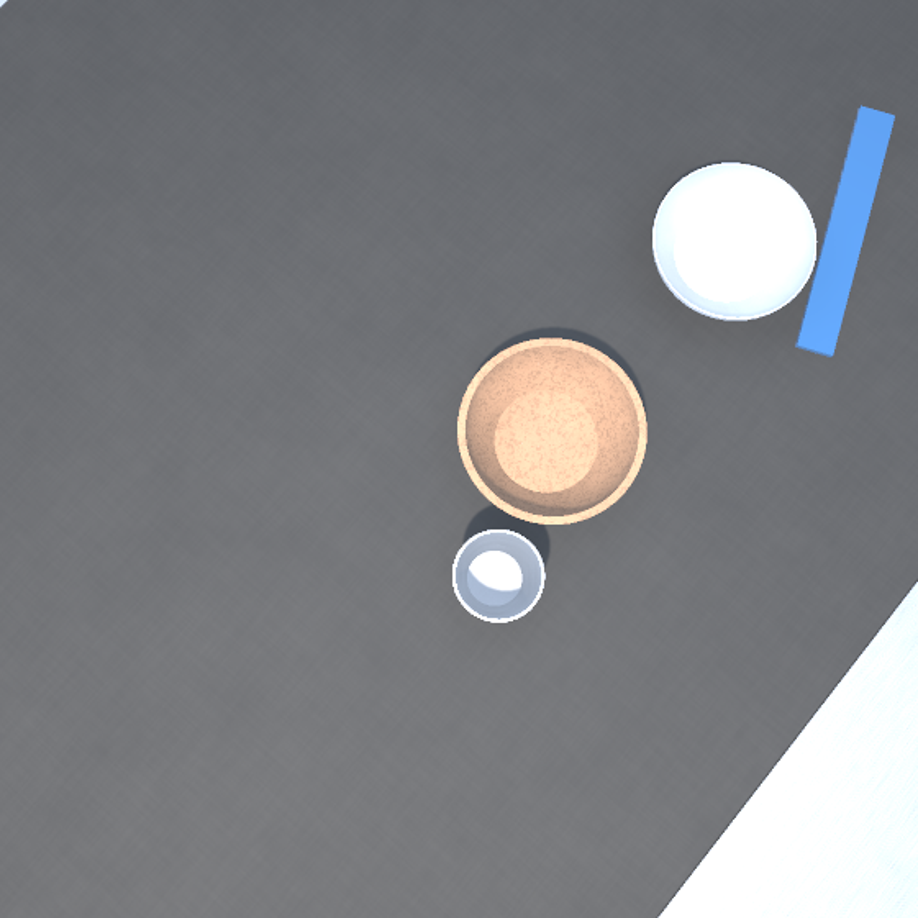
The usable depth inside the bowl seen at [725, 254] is 2.4 centimetres.
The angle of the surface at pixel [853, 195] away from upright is 90 deg.
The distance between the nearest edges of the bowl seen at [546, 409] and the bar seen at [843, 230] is 12.6 centimetres.
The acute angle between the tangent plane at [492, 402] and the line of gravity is 31 deg.
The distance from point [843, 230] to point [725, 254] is 8.2 centimetres.
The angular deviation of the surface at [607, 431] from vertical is 33 deg.
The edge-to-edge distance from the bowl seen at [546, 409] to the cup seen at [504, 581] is 1.2 centimetres.
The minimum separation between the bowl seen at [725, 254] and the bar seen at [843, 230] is 1.8 centimetres.
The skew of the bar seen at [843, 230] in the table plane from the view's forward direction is 16 deg.
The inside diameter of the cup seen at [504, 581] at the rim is 4.9 centimetres.
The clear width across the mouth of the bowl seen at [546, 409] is 10.5 centimetres.
